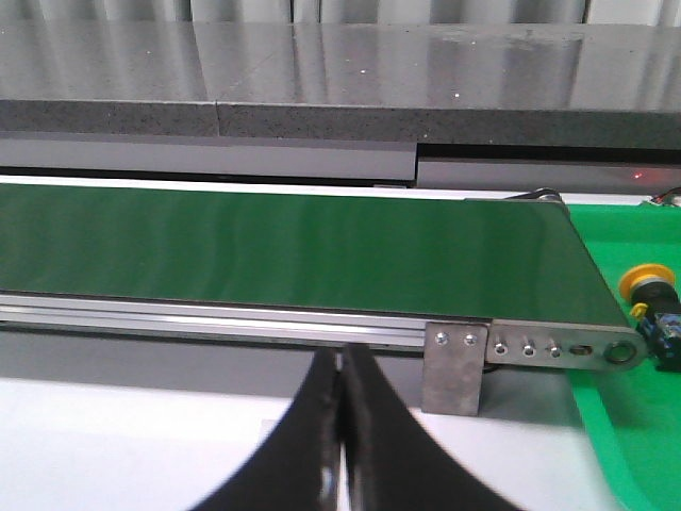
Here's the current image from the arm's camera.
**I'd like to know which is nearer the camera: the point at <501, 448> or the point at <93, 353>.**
Pretty sure it's the point at <501, 448>.

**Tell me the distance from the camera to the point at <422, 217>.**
About 15.3 inches from the camera.

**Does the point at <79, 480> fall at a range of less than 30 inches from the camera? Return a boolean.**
True

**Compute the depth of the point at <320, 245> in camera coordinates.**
Approximately 14.1 inches.

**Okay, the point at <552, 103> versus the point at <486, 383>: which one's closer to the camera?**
Pretty sure it's the point at <486, 383>.

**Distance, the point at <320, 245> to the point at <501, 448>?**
Roughly 6.5 inches.

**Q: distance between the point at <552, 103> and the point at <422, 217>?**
It comes to 10.2 inches.

